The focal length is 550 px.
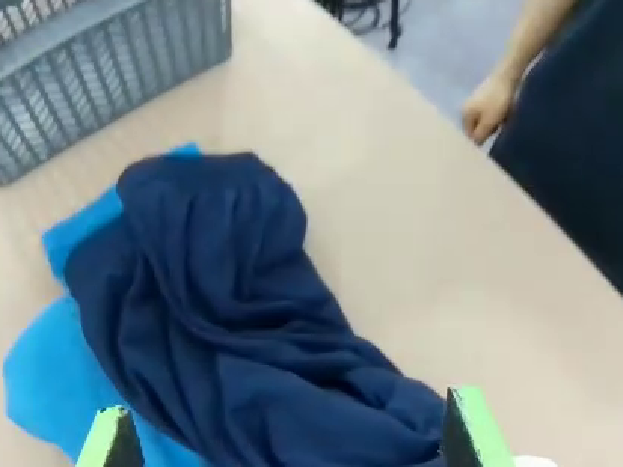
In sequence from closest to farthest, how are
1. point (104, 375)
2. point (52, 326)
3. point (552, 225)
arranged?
point (104, 375) → point (52, 326) → point (552, 225)

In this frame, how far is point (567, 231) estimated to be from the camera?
0.63 metres

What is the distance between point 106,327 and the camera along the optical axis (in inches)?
12.28

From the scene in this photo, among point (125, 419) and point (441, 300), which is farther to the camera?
point (441, 300)

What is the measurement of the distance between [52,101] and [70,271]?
0.18 meters

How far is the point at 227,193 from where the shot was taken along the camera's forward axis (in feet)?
1.23

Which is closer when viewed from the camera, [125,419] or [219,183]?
[125,419]

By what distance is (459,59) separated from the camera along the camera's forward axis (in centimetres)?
175.3

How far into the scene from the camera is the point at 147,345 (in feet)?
1.03

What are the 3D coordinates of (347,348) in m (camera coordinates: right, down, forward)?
(0.024, 0.075, 0.353)

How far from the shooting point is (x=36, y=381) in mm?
324

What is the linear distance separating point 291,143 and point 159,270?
0.21 meters

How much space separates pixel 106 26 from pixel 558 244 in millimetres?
430

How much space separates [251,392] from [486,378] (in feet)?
0.67

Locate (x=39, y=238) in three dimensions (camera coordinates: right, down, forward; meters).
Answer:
(-0.242, 0.002, 0.449)

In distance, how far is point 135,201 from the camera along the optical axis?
0.34 meters

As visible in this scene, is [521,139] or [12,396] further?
[521,139]

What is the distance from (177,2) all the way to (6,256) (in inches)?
10.59

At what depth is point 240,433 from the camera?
27.8cm

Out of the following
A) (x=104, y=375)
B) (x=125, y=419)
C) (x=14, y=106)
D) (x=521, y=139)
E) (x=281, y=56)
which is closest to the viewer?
(x=125, y=419)

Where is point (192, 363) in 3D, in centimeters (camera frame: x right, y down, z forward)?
(-7.1, 7.7, 31.5)

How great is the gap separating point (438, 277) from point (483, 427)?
33.4cm

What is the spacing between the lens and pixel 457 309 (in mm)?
427
